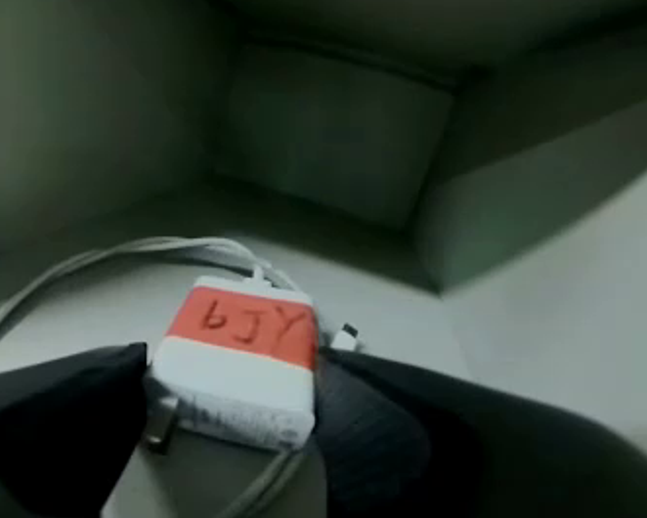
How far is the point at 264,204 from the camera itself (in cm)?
34.3

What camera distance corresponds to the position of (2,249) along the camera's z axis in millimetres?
105

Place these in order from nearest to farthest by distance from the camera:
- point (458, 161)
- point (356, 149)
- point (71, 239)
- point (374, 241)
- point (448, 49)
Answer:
1. point (71, 239)
2. point (448, 49)
3. point (458, 161)
4. point (374, 241)
5. point (356, 149)

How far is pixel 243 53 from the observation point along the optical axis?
0.332m

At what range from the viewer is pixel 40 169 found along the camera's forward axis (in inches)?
4.41

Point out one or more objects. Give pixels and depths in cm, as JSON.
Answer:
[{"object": "locker", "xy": [40, 116], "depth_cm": 9.8}, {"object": "red-labelled power adapter", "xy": [239, 345], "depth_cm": 9.9}]

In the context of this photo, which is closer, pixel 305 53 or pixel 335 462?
pixel 335 462

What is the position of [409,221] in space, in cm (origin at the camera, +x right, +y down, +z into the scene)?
(11.8, -4.8, 41.5)

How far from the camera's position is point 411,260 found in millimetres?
334

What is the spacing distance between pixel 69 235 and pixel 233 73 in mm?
312

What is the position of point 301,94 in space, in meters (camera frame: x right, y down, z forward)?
(-0.019, -0.217, 0.360)

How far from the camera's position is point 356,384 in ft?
0.267

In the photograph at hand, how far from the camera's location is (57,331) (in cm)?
9.9

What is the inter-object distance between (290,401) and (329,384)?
0.013 metres

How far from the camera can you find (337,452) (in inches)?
3.48

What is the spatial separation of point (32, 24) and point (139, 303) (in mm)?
161

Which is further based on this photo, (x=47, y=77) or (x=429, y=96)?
(x=429, y=96)

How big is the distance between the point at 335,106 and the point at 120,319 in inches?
14.03
